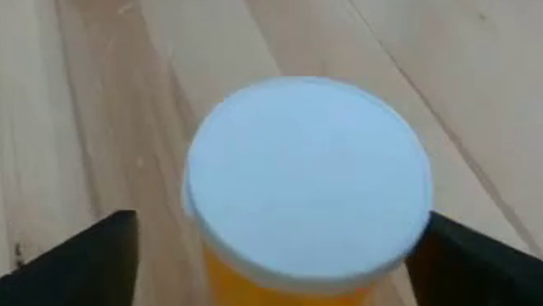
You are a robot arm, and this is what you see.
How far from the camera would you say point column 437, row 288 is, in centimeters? The depth is 9.4 centimeters.
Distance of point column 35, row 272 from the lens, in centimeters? Looks like 7.4 centimeters.
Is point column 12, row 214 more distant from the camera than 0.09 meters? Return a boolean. true
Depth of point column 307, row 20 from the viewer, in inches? 8.8 inches from the camera.
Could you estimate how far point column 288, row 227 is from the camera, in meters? It's roughly 0.091 meters from the lens.
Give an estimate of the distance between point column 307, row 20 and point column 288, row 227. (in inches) Close to 5.9 inches.
